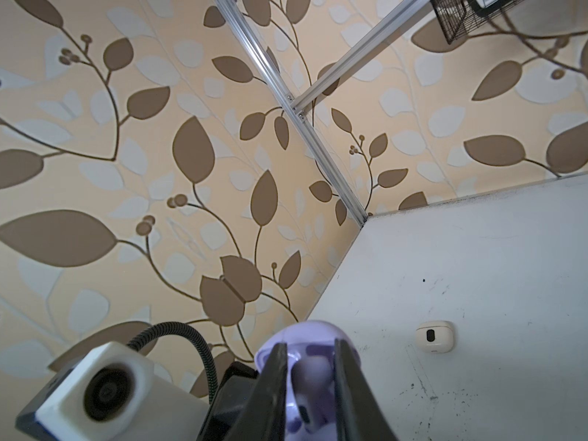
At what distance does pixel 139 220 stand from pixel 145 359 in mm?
466

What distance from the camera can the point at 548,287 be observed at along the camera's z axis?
32.9 centimetres

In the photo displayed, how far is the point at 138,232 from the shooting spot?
529 millimetres

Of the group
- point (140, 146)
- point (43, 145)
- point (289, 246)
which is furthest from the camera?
point (289, 246)

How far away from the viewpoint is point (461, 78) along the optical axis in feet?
1.55

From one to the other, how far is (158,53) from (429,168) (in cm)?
71.8

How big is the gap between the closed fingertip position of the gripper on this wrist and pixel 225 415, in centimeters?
8.5

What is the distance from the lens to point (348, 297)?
0.59 metres

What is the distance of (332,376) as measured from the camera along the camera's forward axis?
0.319 ft

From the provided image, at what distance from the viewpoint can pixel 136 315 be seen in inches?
20.09

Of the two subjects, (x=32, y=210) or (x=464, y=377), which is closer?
(x=464, y=377)

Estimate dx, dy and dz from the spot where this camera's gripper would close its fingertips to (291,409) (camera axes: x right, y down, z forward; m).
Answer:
(-0.006, 0.022, 0.005)

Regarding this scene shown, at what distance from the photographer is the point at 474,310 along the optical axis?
14.81 inches

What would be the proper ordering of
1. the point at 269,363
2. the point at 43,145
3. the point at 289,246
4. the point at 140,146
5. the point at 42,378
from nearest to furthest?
the point at 269,363 → the point at 42,378 → the point at 43,145 → the point at 140,146 → the point at 289,246

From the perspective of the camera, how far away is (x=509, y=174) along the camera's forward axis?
0.52 meters

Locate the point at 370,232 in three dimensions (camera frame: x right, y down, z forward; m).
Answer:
(0.243, 0.033, 0.761)

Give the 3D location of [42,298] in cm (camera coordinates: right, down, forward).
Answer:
(-41.4, 12.0, 44.3)

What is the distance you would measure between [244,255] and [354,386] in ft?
1.94

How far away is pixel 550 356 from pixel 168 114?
30.49 inches

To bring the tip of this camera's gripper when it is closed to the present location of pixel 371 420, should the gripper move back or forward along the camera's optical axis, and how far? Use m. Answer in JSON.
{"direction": "back", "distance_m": 0.033}

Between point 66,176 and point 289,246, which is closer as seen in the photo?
point 66,176

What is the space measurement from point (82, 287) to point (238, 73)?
600 mm

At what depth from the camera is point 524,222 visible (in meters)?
0.43

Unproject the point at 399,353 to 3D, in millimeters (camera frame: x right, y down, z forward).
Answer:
(179, 208, 408)

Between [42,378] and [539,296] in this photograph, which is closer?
[539,296]

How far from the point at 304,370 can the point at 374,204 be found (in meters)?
0.79

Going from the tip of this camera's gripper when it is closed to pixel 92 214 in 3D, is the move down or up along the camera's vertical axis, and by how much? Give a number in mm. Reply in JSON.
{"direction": "up", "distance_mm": 60}
